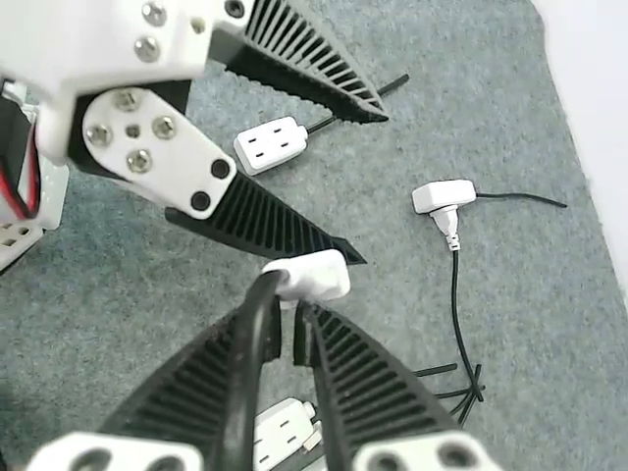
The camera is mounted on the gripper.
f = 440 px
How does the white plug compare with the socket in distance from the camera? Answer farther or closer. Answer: closer
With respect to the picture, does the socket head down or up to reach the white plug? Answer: down
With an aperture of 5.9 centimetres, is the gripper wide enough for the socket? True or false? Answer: True
